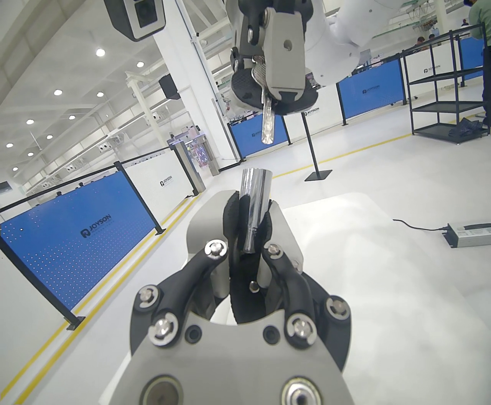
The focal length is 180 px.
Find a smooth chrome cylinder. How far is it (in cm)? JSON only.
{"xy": [256, 180], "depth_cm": 11.4}
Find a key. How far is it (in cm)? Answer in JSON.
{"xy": [258, 72], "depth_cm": 11.6}
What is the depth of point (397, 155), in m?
2.065
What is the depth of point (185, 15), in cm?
385.6
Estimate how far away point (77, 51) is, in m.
3.720
